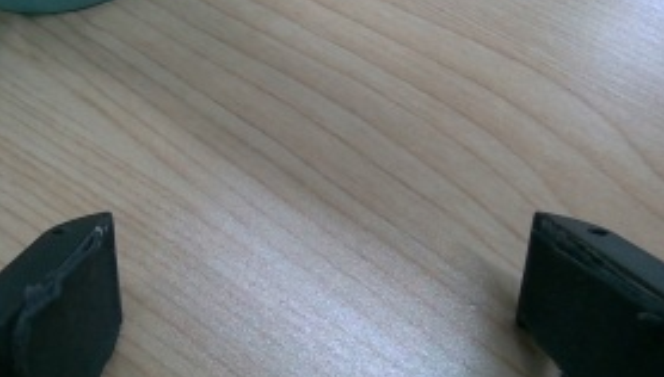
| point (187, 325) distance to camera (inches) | 3.9 |
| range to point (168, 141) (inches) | 4.8 |
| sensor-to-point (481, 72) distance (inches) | 5.5 |
